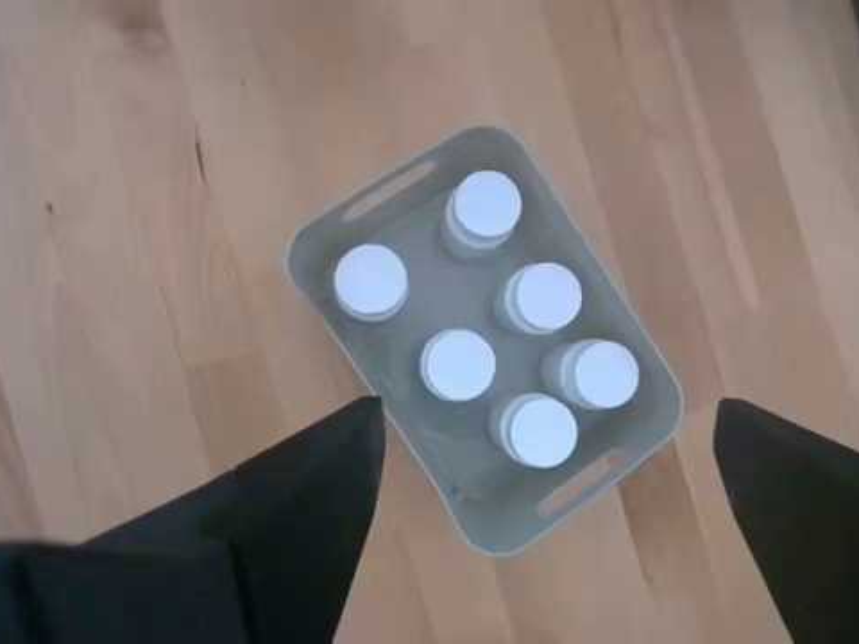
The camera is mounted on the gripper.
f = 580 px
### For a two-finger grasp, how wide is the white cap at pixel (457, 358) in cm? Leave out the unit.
3.8

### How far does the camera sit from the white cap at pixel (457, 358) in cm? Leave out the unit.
30.1

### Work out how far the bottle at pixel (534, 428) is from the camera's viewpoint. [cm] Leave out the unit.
30.3

